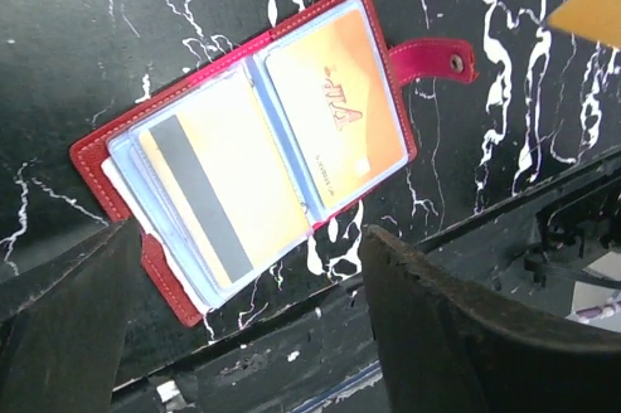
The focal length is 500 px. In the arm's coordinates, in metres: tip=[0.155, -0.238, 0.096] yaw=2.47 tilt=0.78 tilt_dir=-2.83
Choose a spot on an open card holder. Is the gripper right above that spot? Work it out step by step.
Open card holder: at (91, 151)
Where the gripper would land: (171, 183)
Gap right in the picture: about -0.030 m
Gap up in the picture: about 0.014 m
Picture right, in the arm's axes = (cos(yaw), sin(yaw)) = (cos(2.47), sin(2.47)) = (-0.783, 0.622)
Picture up, in the arm's axes = (-sin(yaw), cos(yaw)) = (-0.622, -0.783)
Move = gap right * picture right + gap up * picture up = -0.030 * (-0.783, 0.622) + 0.014 * (-0.622, -0.783) = (0.015, -0.030) m
Goal = tip + move = (0.155, -0.238) + (0.015, -0.030) = (0.170, -0.268) m
Distance to move = sqrt(0.015^2 + (-0.030)^2) = 0.034 m
Lined up (within 0.02 m)? 0.034 >= 0.02, so no
